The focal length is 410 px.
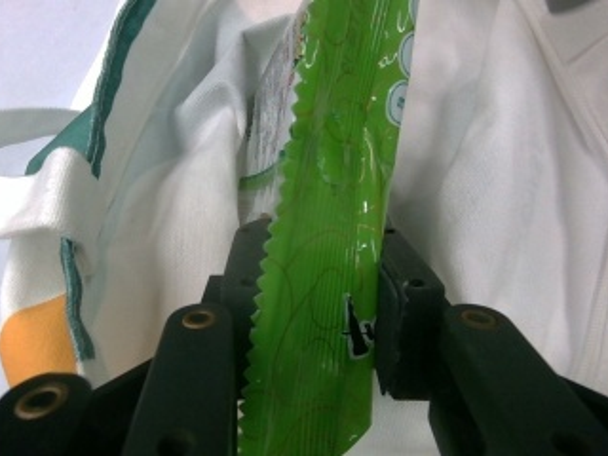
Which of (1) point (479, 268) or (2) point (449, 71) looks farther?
(2) point (449, 71)

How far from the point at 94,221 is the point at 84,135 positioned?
3.0 centimetres

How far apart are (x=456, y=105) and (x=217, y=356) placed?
188 mm

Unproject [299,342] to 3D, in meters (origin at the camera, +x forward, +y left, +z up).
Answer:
(0.077, 0.001, -0.021)

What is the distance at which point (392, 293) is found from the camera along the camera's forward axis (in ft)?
0.26

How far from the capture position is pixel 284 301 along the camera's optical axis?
0.247ft

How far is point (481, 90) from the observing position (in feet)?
0.63

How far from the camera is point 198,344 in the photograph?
64mm

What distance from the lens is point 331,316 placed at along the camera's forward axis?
0.08m

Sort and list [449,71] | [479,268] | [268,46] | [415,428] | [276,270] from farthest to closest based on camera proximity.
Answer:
[449,71] → [268,46] → [479,268] → [415,428] → [276,270]

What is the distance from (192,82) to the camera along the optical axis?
0.615 ft

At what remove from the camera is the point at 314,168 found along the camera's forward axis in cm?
7.8

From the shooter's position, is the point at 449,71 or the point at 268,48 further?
the point at 449,71

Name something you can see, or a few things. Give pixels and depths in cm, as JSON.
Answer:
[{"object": "packet", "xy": [335, 219], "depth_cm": 8.0}]

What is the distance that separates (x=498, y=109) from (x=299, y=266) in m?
0.14

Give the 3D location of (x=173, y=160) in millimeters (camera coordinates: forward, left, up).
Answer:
(173, 56, 29)

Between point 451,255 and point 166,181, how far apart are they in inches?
4.34

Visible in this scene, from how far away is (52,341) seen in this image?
5.57 inches
